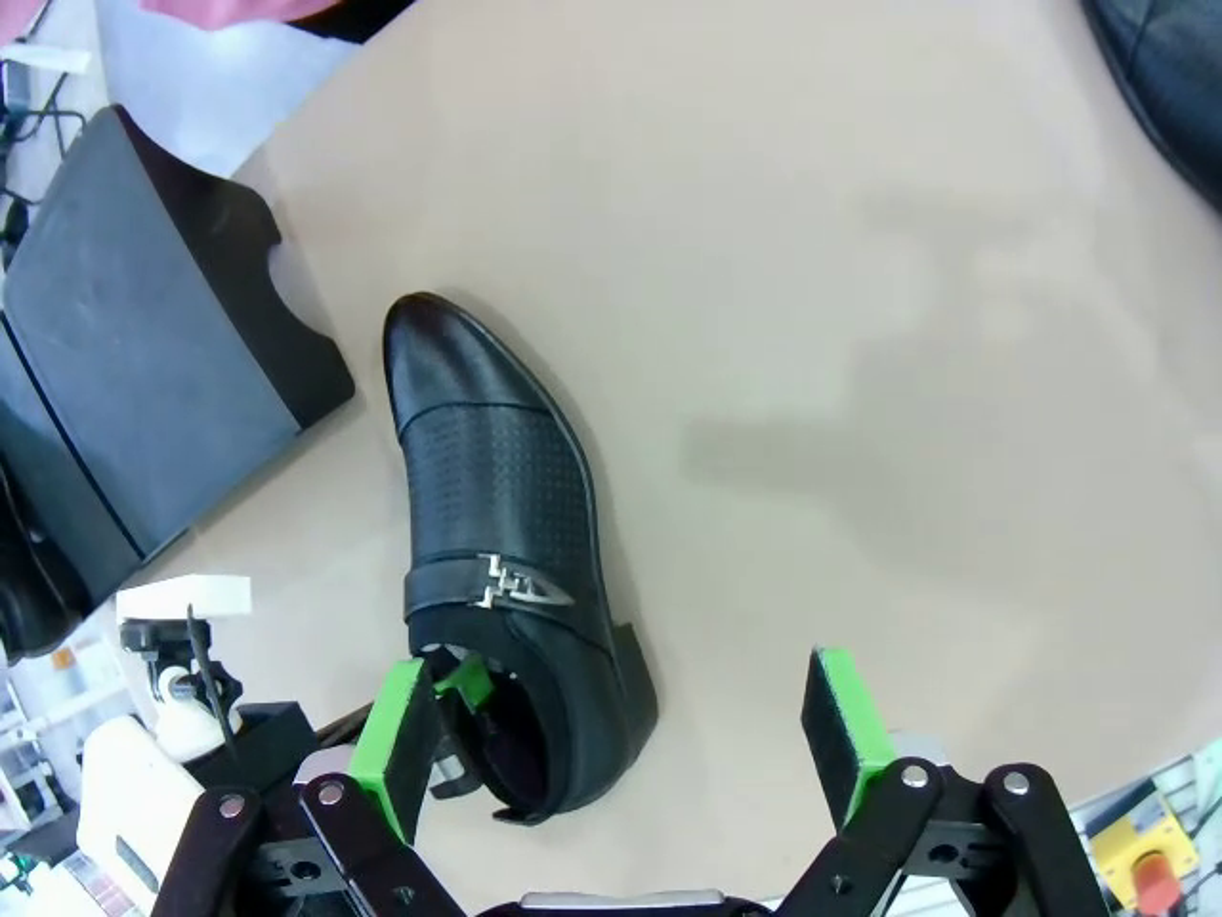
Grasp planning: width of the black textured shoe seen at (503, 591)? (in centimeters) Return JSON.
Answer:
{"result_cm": 9.6}
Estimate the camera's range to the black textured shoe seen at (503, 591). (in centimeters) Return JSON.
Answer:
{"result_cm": 30.0}
